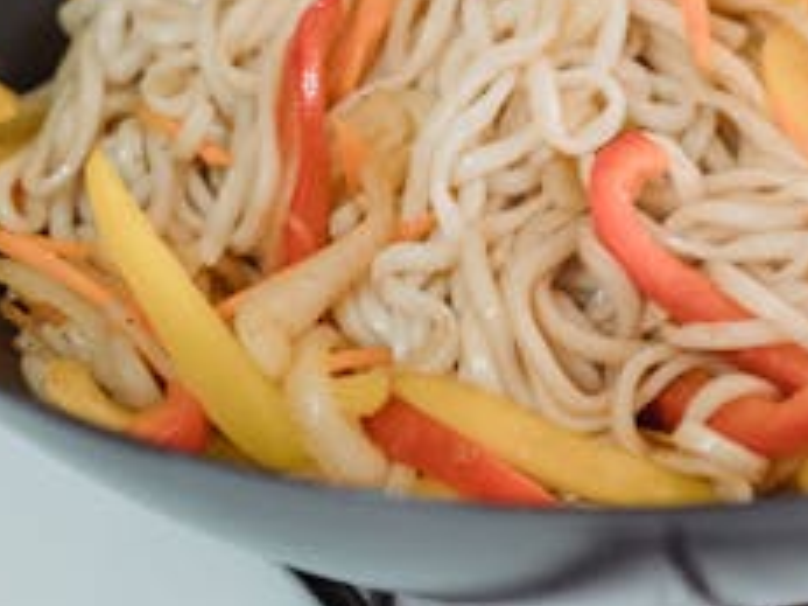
How far does the camera sit from the sliced vegetable at (190, 327) (cm)? A rough figure will do. Digits only.
106

3 cm wide hole, the sliced vegetable at (190, 327) pass or not
Reply YES or NO.
YES

